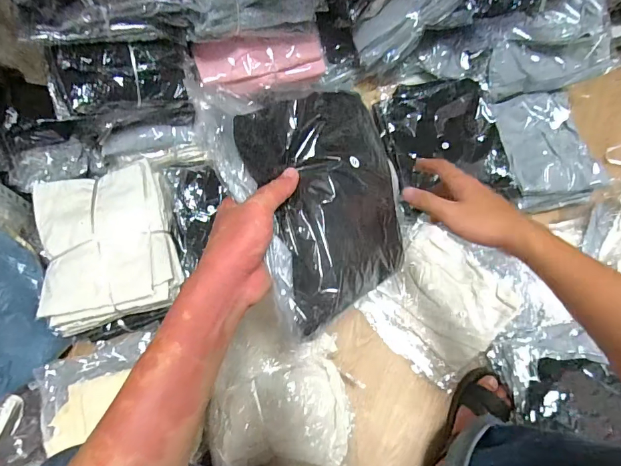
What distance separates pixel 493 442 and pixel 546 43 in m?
0.712

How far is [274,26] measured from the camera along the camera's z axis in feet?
2.343

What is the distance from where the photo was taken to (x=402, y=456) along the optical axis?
27.58 inches

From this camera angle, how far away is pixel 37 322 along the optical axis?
0.727 m

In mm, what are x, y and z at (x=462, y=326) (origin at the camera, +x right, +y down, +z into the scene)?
(271, 166, 731)

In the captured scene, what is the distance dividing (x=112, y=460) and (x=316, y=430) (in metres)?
0.401

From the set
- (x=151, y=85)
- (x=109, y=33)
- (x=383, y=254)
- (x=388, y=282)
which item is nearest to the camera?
(x=383, y=254)

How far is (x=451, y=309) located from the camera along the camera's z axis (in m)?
0.746

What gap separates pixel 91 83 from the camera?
0.631 meters

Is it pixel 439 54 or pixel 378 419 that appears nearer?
pixel 378 419

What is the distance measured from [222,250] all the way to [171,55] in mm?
492

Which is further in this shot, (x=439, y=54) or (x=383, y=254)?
(x=439, y=54)

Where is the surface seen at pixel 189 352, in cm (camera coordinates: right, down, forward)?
(-8.9, 8.8, 30.1)

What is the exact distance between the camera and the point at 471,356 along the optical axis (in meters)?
0.714

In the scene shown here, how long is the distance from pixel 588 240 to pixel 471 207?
1.675ft

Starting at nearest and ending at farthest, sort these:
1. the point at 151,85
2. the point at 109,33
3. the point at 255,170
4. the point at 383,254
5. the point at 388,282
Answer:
the point at 255,170
the point at 383,254
the point at 109,33
the point at 151,85
the point at 388,282

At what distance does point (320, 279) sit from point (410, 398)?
1.560 ft

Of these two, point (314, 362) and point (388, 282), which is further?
point (388, 282)

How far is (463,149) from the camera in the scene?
2.509ft

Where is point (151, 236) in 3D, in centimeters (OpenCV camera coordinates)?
(-28.2, 0.5, 73.0)

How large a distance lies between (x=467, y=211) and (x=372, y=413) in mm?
462

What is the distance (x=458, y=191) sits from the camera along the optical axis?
44.5 cm

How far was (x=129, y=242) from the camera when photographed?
2.338ft
